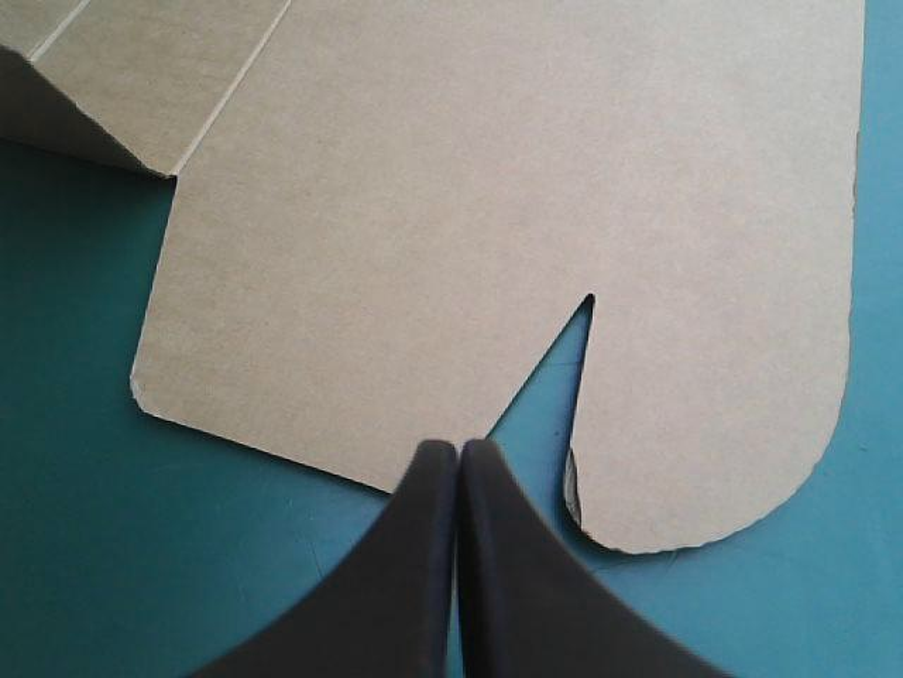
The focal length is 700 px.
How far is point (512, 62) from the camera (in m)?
0.339
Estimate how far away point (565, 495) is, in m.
0.239
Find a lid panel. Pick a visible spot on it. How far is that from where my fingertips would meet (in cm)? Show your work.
Where the fingertips would meet: pixel (457, 489), depth ≈ 12.2 cm
Lid panel: pixel (494, 185), depth ≈ 30.0 cm
Forward = object depth - fingertip depth = 30.0 - 12.2 = 17.8 cm
Right of the fingertips ≈ 1.8 cm
Down from the fingertips ≈ -8.4 cm
Total distance = √(forward² + right² + down²) = √(17.8² + 1.8² + (-8.4)²) = 19.8 cm
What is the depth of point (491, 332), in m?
0.267
